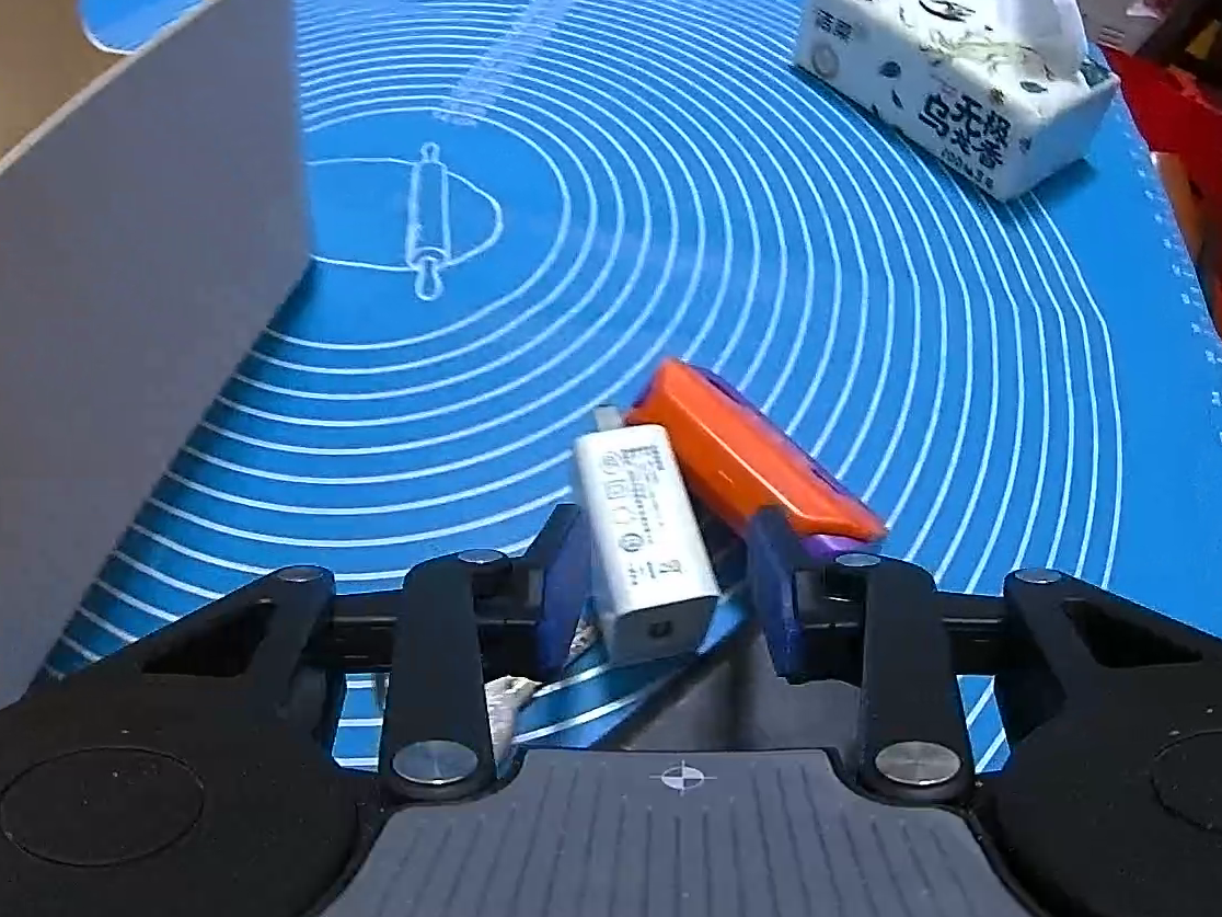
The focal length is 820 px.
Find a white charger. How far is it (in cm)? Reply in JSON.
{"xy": [644, 538], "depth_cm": 17.2}
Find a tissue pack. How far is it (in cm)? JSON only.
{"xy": [948, 83], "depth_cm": 32.2}
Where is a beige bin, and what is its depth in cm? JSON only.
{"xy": [31, 248], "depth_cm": 11.8}
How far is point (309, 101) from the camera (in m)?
0.328
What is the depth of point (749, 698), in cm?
17.1
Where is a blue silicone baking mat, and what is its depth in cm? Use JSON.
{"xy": [795, 248], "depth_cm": 29.6}
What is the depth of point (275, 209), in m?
0.214
